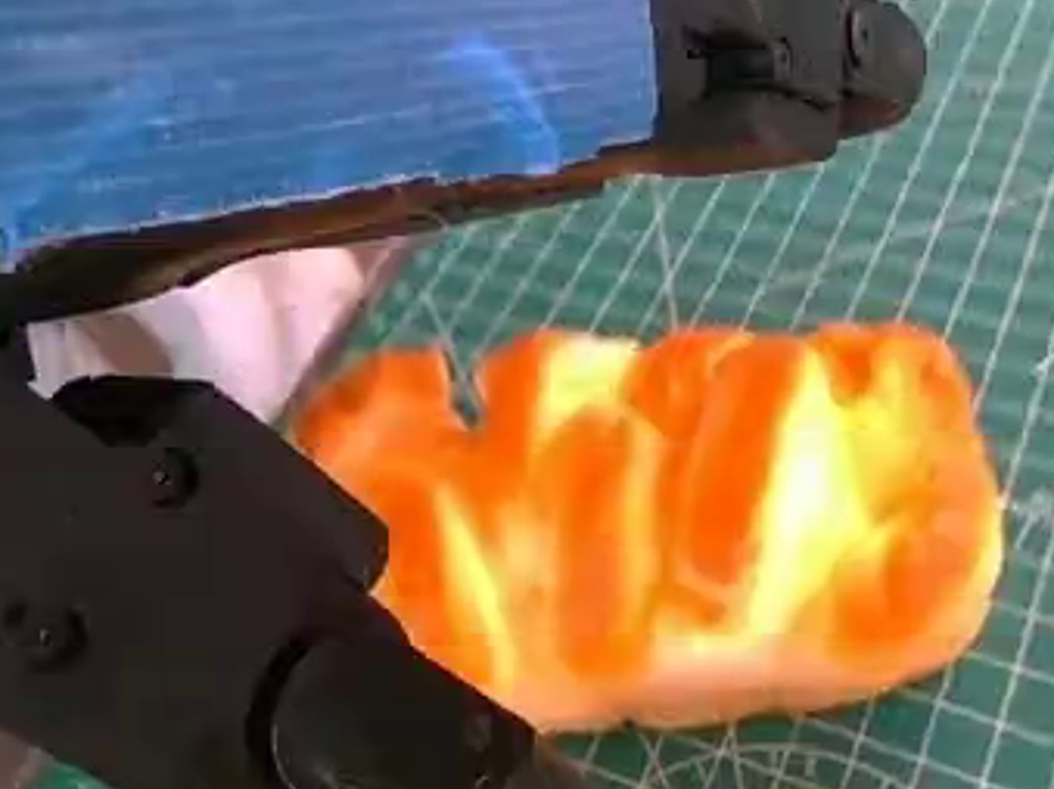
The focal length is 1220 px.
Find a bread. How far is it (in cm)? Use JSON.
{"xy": [701, 526], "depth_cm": 16.9}
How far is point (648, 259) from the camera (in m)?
0.26
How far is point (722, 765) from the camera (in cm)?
19.0
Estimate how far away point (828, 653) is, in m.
0.17
